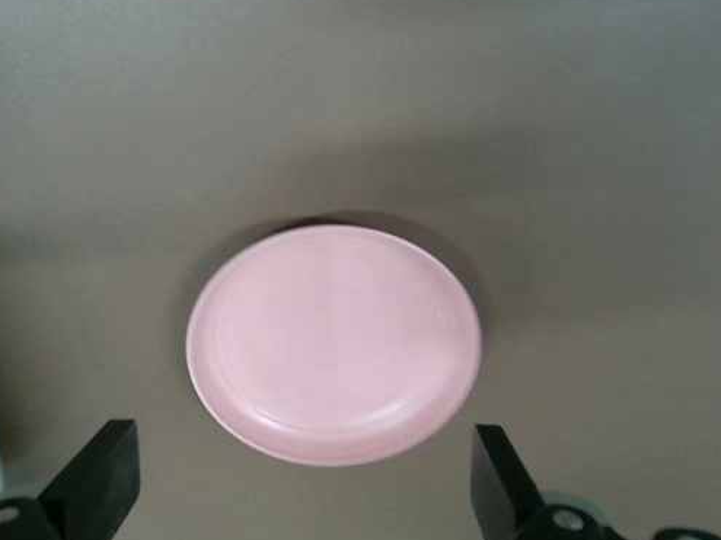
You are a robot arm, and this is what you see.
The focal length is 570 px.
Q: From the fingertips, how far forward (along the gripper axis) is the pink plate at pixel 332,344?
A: 0.237 meters
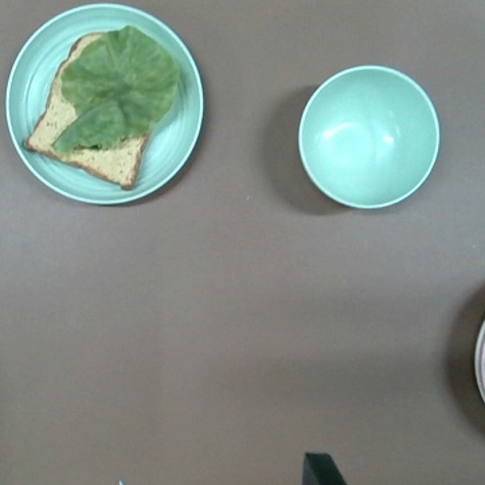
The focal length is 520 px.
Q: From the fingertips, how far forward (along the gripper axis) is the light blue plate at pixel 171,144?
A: 0.391 meters
